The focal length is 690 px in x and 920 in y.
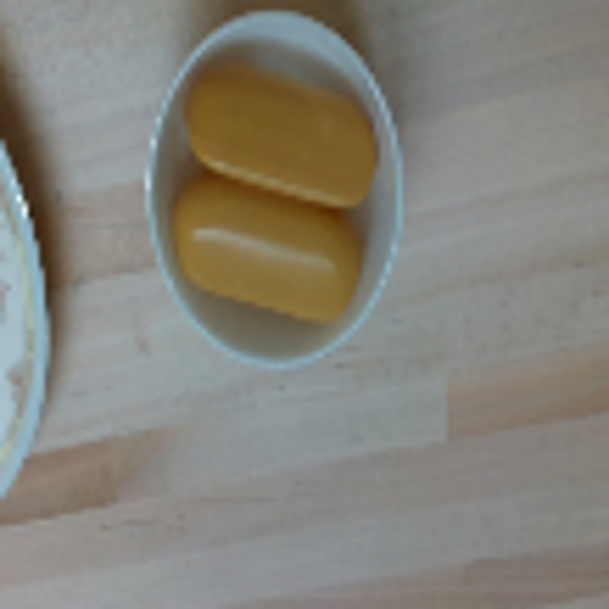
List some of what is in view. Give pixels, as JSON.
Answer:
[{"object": "small bowl", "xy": [276, 187]}]

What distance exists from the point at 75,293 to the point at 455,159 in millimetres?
196

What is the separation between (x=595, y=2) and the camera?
30.3 cm

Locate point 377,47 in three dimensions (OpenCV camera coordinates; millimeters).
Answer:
(32, -86, 309)

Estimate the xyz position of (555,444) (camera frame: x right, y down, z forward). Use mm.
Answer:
(139, 58, 386)

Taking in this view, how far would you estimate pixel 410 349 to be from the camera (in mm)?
364

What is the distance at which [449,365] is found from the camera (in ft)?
1.208

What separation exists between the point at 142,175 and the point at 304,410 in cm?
12.8

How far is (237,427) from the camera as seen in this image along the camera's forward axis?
0.382 metres

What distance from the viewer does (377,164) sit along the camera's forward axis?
0.303 m

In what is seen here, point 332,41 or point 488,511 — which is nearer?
point 332,41

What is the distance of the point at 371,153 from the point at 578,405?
0.168m

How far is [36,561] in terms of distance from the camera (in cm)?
41.6

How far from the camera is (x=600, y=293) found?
0.353 metres

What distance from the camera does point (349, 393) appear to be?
1.228 ft

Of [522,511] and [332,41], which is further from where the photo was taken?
[522,511]

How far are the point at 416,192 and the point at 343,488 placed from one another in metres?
0.139
